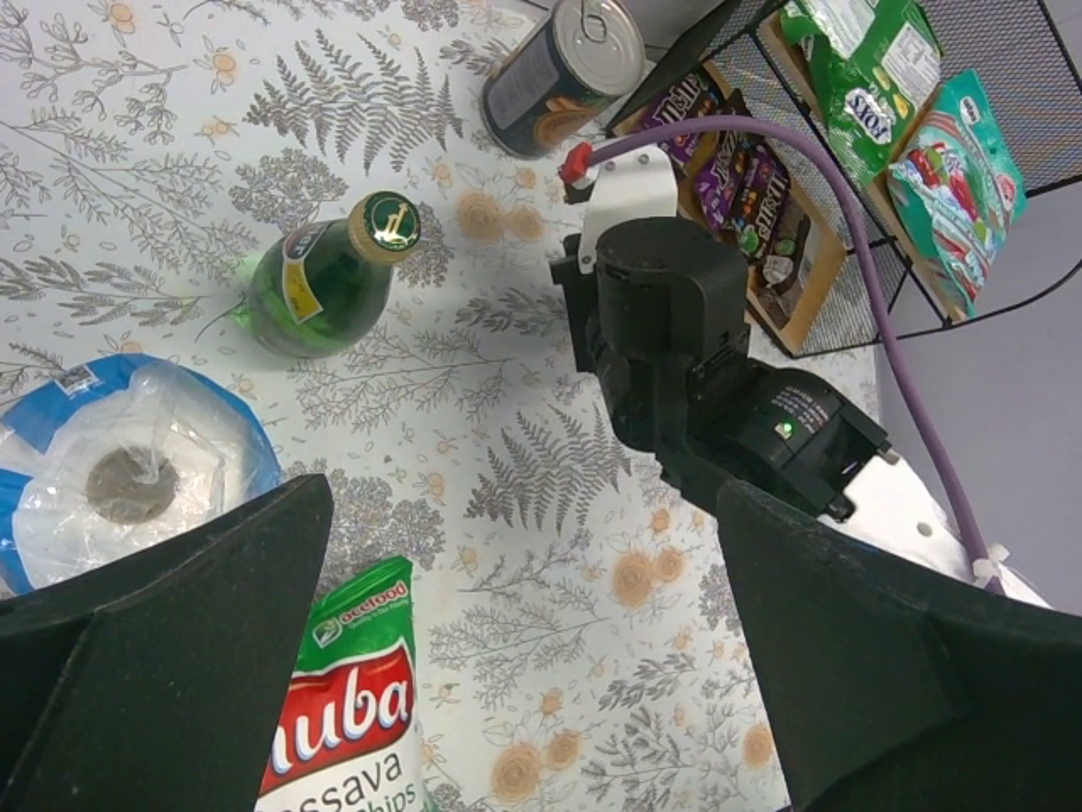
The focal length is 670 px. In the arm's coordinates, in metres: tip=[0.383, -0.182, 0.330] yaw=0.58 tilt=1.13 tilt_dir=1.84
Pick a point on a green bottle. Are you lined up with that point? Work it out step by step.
Green bottle: at (322, 283)
Going straight down, the gripper lands at: (253, 505)
Offset right in the image ≈ 0.000 m
Offset up in the image ≈ 0.102 m
Image right, in the arm's axes = (cos(yaw), sin(yaw)) = (cos(0.58), sin(0.58)) = (0.836, 0.548)
Image up, in the arm's axes = (-sin(yaw), cos(yaw)) = (-0.548, 0.836)
Move = offset right · image right + offset up · image up = 0.000 · (0.836, 0.548) + 0.102 · (-0.548, 0.836) = (-0.056, 0.085) m
Goal = tip + move = (0.383, -0.182) + (-0.056, 0.085) = (0.327, -0.097) m
Length of the move = √((-0.056)² + 0.085²) = 0.102 m
Lined up (within 0.02 m)? 0.102 ≥ 0.02, so no
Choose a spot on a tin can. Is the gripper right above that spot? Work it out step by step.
Tin can: at (580, 60)
Going straight down, the gripper lands at: (253, 505)
Offset right in the image ≈ 0.156 m
Offset up in the image ≈ 0.286 m
Image right, in the arm's axes = (cos(yaw), sin(yaw)) = (cos(0.58), sin(0.58)) = (0.836, 0.548)
Image up, in the arm's axes = (-sin(yaw), cos(yaw)) = (-0.548, 0.836)
Move = offset right · image right + offset up · image up = 0.156 · (0.836, 0.548) + 0.286 · (-0.548, 0.836) = (-0.026, 0.325) m
Goal = tip + move = (0.383, -0.182) + (-0.026, 0.325) = (0.357, 0.143) m
Length of the move = √((-0.026)² + 0.325²) = 0.326 m
Lined up (within 0.02 m)? 0.326 ≥ 0.02, so no
